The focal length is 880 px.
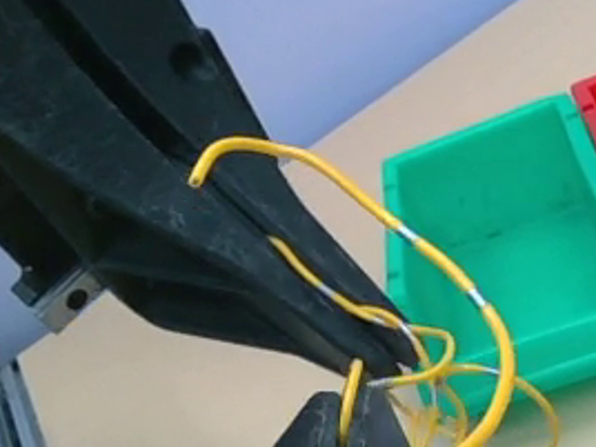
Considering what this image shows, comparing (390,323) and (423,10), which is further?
(423,10)

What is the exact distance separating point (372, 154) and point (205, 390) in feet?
0.867

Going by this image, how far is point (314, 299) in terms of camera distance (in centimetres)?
19.1

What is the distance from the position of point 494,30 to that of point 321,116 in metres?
0.183

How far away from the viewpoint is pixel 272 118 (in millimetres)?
843

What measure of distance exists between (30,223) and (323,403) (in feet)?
0.395

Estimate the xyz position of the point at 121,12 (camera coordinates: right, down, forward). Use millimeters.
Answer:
(-36, -43, 190)

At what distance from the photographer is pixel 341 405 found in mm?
132

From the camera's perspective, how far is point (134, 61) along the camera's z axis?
0.191m

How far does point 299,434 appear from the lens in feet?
0.387

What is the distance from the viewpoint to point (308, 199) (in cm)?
73.6

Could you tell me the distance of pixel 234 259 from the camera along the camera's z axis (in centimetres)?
19.0

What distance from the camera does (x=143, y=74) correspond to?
19.2 centimetres

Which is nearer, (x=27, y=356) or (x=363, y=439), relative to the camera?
(x=363, y=439)

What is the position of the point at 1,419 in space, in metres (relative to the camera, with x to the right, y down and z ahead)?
(-0.230, 0.153, 0.694)

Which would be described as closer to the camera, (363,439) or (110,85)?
(363,439)

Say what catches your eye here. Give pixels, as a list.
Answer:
- yellow wire (508, 363)

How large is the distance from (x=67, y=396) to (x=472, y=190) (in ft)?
1.123
